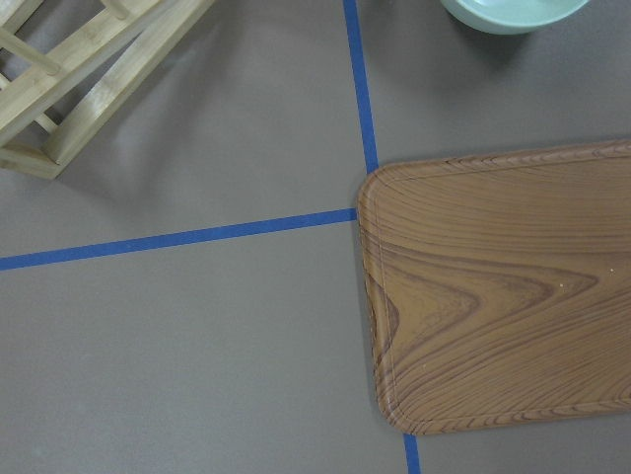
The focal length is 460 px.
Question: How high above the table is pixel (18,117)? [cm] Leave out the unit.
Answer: 9.2

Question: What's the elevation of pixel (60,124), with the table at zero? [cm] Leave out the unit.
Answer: 1.8

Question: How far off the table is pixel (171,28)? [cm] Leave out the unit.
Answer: 2.0

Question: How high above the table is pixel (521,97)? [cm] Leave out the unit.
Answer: 0.0

